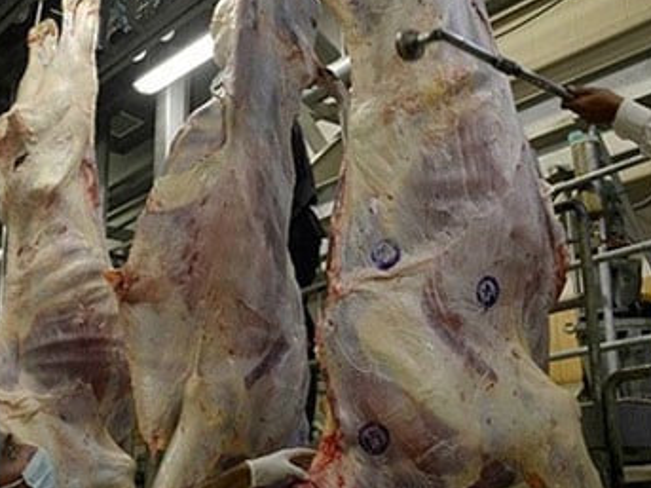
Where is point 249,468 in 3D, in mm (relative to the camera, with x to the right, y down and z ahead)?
(-174, 512, 2401)

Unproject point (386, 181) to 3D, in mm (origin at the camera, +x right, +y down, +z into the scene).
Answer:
(131, -136, 2326)

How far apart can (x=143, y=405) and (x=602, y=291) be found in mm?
1850

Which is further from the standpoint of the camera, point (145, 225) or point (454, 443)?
point (145, 225)

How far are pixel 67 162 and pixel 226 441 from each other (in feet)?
5.28

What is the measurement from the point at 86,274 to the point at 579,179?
1.59m

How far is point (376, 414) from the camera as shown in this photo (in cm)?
213

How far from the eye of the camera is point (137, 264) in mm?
2705

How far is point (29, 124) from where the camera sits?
150 inches

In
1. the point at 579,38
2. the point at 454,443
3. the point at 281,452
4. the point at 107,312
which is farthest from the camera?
the point at 579,38

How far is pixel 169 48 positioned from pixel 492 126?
2488 mm

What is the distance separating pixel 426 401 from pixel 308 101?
7.70 feet

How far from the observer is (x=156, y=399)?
2591mm

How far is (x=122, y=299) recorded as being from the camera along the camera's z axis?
8.89ft

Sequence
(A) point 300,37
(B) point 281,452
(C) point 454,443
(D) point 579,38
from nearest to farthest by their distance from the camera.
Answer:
(C) point 454,443 → (B) point 281,452 → (A) point 300,37 → (D) point 579,38

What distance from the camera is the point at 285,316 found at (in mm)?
2605

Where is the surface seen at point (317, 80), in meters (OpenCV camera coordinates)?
(-0.02, -0.45, 2.92)

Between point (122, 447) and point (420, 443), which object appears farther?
point (122, 447)

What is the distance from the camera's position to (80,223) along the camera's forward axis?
3589 millimetres

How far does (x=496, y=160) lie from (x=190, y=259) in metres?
0.81

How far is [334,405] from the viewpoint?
7.18 ft

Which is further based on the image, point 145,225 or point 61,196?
point 61,196

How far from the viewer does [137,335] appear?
2663mm
